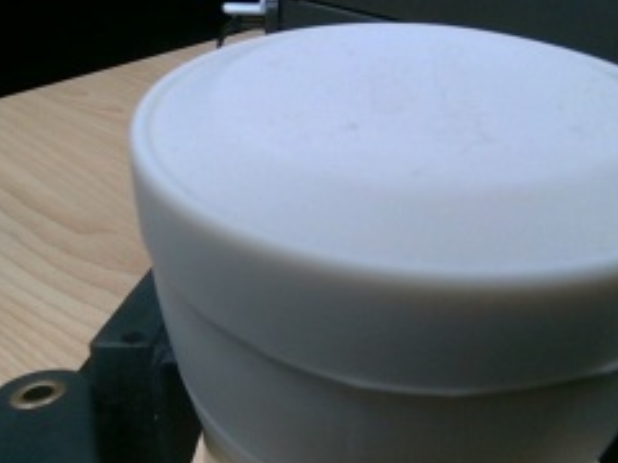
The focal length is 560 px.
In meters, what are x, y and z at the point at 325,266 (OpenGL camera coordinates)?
(0.001, -0.003, -0.043)

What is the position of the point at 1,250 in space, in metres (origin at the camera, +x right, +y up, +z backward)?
(-0.129, -0.008, -0.239)

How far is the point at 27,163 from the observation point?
0.303 metres

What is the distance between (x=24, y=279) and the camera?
0.223m

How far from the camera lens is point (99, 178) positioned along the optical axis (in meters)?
0.288

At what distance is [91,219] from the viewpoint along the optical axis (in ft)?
0.849

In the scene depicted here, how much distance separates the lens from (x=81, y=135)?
0.330 m

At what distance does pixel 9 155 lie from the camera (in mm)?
311

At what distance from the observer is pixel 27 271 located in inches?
8.96

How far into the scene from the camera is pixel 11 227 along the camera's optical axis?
0.830ft

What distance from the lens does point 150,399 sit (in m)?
0.069
